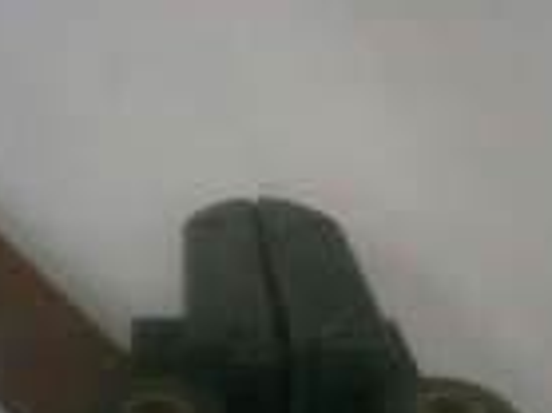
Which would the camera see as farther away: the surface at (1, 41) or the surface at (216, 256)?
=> The surface at (1, 41)
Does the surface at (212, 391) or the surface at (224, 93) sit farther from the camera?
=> The surface at (224, 93)
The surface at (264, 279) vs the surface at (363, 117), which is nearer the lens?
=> The surface at (264, 279)
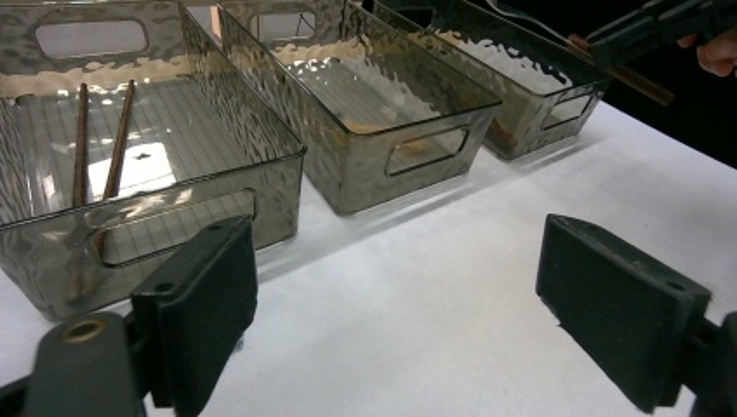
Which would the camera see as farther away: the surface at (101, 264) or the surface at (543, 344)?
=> The surface at (543, 344)
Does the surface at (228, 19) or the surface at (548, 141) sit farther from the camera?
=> The surface at (548, 141)
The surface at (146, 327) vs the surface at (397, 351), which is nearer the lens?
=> The surface at (146, 327)
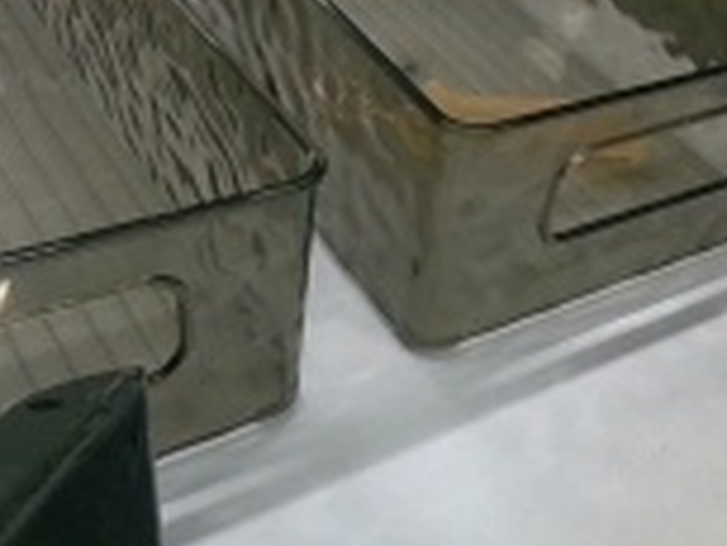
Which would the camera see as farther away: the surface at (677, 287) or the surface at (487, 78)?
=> The surface at (487, 78)
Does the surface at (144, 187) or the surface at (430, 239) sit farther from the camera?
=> The surface at (144, 187)
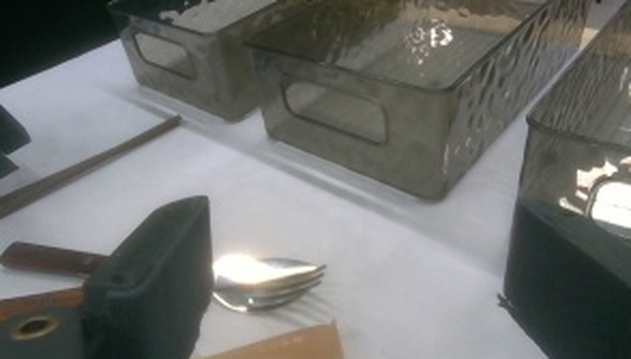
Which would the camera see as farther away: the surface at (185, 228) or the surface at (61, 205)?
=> The surface at (61, 205)
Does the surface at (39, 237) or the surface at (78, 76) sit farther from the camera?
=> The surface at (78, 76)
